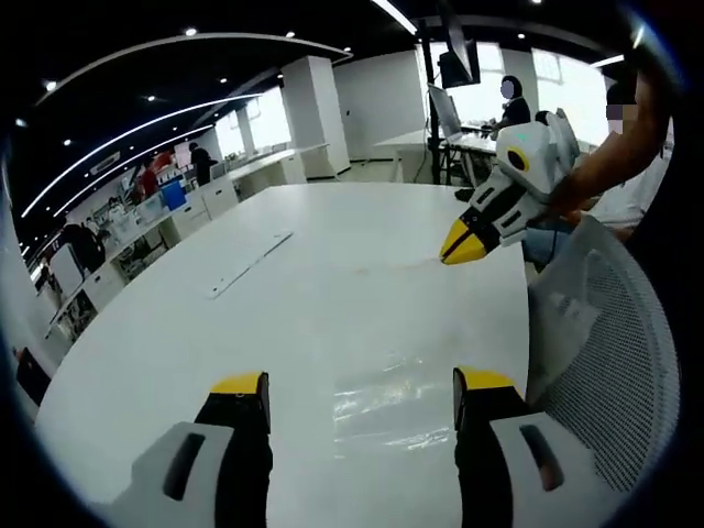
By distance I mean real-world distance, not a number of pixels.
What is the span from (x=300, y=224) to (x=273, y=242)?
11.1 cm

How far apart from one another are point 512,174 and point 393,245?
0.330m

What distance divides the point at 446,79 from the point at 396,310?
1.932 m

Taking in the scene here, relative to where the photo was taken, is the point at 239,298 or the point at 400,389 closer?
the point at 400,389

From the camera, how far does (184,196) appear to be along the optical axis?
205.5cm

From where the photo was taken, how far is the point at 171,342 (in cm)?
35.1

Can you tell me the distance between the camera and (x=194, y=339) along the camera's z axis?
356 millimetres

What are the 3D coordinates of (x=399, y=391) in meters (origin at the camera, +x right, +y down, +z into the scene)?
(0.048, 0.149, 0.247)

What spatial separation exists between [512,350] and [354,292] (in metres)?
0.273

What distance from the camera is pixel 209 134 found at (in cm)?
541.1

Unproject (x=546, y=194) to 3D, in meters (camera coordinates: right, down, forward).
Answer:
(0.180, -0.069, 0.164)

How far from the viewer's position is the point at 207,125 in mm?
5214

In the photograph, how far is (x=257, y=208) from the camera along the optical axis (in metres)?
0.949

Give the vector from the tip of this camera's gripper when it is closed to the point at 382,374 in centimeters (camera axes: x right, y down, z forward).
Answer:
(3.1, 8.5, 14.6)

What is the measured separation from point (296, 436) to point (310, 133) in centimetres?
493.2

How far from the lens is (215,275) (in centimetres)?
53.4

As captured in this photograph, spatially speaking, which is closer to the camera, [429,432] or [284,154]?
[429,432]

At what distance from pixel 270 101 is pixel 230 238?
605.7 centimetres

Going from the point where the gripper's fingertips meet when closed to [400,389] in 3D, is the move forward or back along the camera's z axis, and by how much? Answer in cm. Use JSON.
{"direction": "forward", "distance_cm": 12.4}

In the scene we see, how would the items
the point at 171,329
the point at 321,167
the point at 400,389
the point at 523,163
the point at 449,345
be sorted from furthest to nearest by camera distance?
the point at 321,167
the point at 171,329
the point at 449,345
the point at 400,389
the point at 523,163

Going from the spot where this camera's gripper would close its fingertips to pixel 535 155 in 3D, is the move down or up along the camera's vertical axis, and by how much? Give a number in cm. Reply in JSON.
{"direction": "up", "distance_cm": 14.6}

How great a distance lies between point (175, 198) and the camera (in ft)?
6.467

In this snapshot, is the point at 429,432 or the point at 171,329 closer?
the point at 429,432

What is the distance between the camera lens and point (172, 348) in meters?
0.339

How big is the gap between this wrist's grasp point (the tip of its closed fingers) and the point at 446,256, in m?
0.170

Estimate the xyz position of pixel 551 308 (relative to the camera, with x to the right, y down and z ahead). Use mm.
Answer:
(285, 63, 255)

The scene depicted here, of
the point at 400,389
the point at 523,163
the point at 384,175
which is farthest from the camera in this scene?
the point at 384,175
